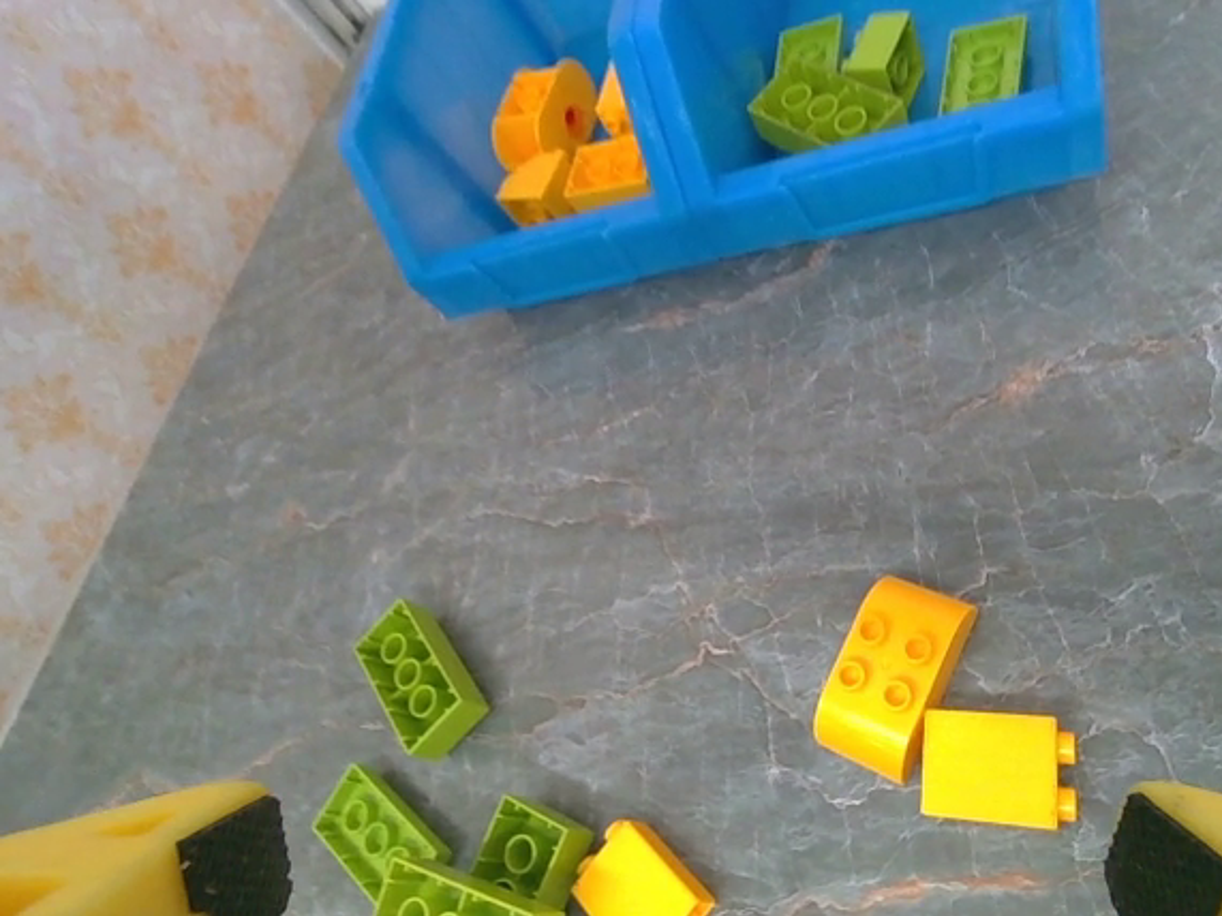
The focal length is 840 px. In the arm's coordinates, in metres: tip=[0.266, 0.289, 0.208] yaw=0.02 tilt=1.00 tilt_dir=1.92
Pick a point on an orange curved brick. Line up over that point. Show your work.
Orange curved brick: pixel (895, 677)
Going straight down, the gripper lands at: (987, 884)
Error right in the image ≈ -0.016 m
Error up in the image ≈ 0.060 m
Image right, in the arm's axes = (cos(yaw), sin(yaw)) = (cos(0.02), sin(0.02)) = (1.000, 0.020)
Image up, in the arm's axes = (-sin(yaw), cos(yaw)) = (-0.020, 1.000)
Move = error right × image right + error up × image up = -0.016 × (1.000, 0.020) + 0.060 × (-0.020, 1.000) = (-0.017, 0.060) m
Target = tip + move = (0.266, 0.289) + (-0.017, 0.060) = (0.249, 0.349) m
Length of the move = √((-0.017)² + 0.060²) = 0.062 m
Lined up before moving (within 0.02 m)? 0.062 ≥ 0.02, so no
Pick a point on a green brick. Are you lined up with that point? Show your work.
Green brick: pixel (420, 677)
Going straight down, the gripper lands at: (987, 884)
Error right in the image ≈ -0.211 m
Error up in the image ≈ 0.082 m
Image right, in the arm's axes = (cos(yaw), sin(yaw)) = (cos(0.02), sin(0.02)) = (1.000, 0.020)
Image up, in the arm's axes = (-sin(yaw), cos(yaw)) = (-0.020, 1.000)
Move = error right × image right + error up × image up = -0.211 × (1.000, 0.020) + 0.082 × (-0.020, 1.000) = (-0.213, 0.078) m
Target = tip + move = (0.266, 0.289) + (-0.213, 0.078) = (0.053, 0.367) m
Length of the move = √((-0.213)² + 0.078²) = 0.227 m
Lined up (within 0.02 m)? 0.227 ≥ 0.02, so no
